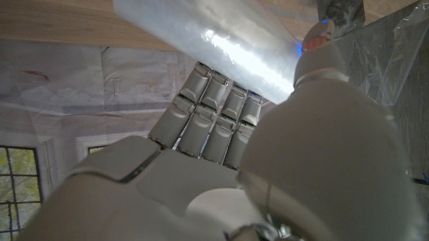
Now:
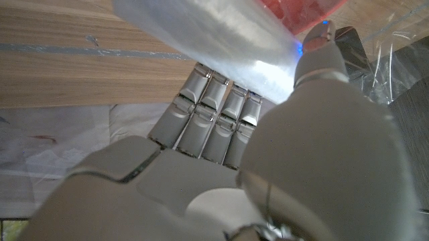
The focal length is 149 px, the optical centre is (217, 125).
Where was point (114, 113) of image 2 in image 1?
[106, 56]
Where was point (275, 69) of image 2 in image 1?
moved
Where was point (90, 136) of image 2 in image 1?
[83, 77]
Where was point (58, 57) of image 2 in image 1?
out of view
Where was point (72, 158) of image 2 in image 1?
[68, 97]
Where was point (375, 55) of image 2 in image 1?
[376, 14]
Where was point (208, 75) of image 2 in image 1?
moved
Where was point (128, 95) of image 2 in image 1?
[120, 35]
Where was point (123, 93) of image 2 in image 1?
[114, 32]
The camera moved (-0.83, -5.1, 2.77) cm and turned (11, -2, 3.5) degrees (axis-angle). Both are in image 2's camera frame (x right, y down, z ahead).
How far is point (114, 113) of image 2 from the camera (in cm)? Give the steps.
Match in image 1: (106, 56)
Lens distortion: small, but non-square pixels can throw off triangulation
Estimated depth ≈ 48.7 cm
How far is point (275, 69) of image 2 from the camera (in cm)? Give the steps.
Match in image 1: it moved, so can't triangulate
Estimated depth ≈ 11.0 cm
